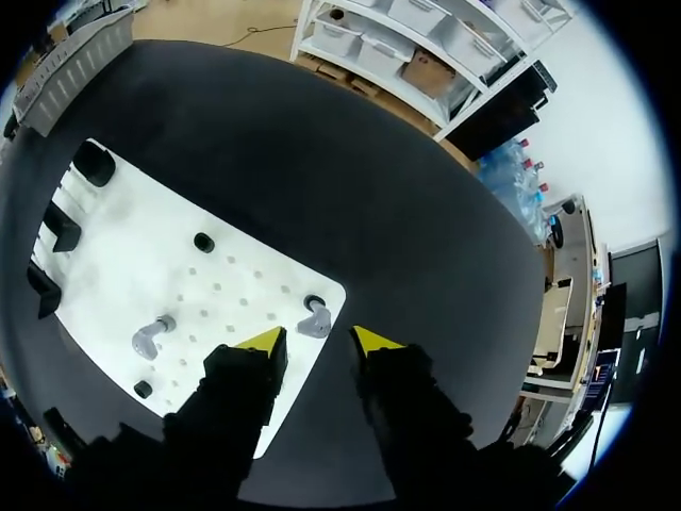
Measured from the camera, the grey earbud at pixel x=316, y=319 is 0.11 m away.
The point at x=418, y=341 has a depth from the camera of 0.16 m.
The point at x=331, y=158 sits 0.17 m from the camera.
In camera coordinates, the point at x=263, y=100 has a depth of 0.17 m.
From the lens, the point at x=229, y=210 is about 0.15 m away.
The segment joining the grey earbud at pixel x=316, y=319 and the point at x=211, y=338 has a length of 0.07 m.
